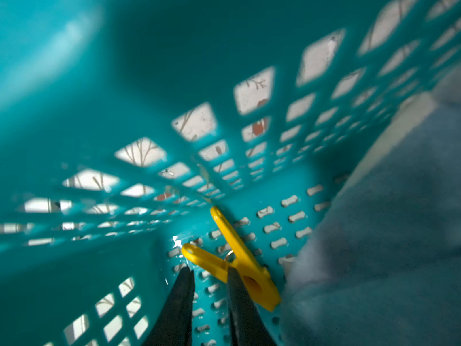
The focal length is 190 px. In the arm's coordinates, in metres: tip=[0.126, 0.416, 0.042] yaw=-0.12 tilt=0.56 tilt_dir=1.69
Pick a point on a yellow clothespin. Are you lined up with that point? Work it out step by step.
Yellow clothespin: pixel (255, 276)
Where the gripper would land: (213, 266)
Error right in the picture ≈ 0.024 m
Error up in the picture ≈ -0.003 m
Picture right, in the arm's axes = (cos(yaw), sin(yaw)) = (cos(-0.12), sin(-0.12)) = (0.993, -0.120)
Picture up, in the arm's axes = (-sin(yaw), cos(yaw)) = (0.120, 0.993)
Move = error right × picture right + error up × picture up = 0.024 × (0.993, -0.120) + (-0.003) × (0.120, 0.993) = (0.023, -0.006) m
New position = tip + move = (0.126, 0.416) + (0.023, -0.006) = (0.149, 0.410) m
Length of the move = √(0.023² + (-0.006)²) = 0.024 m
Lined up (within 0.02 m)? 0.024 ≥ 0.02, so no
